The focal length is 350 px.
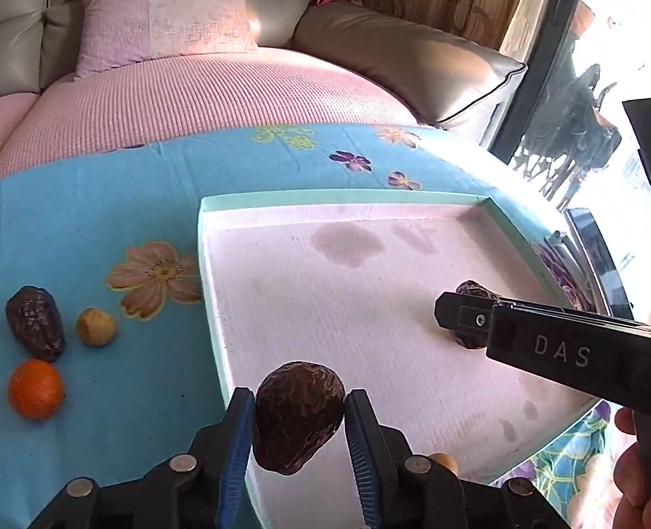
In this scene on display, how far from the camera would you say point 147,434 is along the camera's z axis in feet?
0.490

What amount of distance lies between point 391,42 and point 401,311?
0.691 meters

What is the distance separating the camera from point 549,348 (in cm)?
8.6

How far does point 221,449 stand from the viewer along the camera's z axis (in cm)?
7.4

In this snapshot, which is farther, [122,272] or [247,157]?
[247,157]

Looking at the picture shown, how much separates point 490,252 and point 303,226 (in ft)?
0.623

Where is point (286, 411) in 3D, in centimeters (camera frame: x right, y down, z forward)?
(-1.3, 5.0, 11.1)

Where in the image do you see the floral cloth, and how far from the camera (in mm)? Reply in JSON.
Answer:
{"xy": [4, 224], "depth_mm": 221}

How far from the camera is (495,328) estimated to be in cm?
10.6

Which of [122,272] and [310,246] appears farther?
[310,246]

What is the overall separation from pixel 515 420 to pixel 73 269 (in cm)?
34.1

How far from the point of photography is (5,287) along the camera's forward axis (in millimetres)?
182

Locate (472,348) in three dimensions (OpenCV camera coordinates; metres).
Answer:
(0.104, 0.056, 0.225)

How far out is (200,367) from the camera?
18.5cm

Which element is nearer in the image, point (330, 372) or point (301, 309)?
point (330, 372)

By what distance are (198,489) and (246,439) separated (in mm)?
28

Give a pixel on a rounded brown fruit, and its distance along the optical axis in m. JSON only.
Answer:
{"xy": [298, 422], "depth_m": 0.111}

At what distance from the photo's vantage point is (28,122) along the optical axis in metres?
0.384

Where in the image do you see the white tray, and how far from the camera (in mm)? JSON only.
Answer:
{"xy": [347, 303], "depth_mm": 238}

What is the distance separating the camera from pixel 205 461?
0.069 m
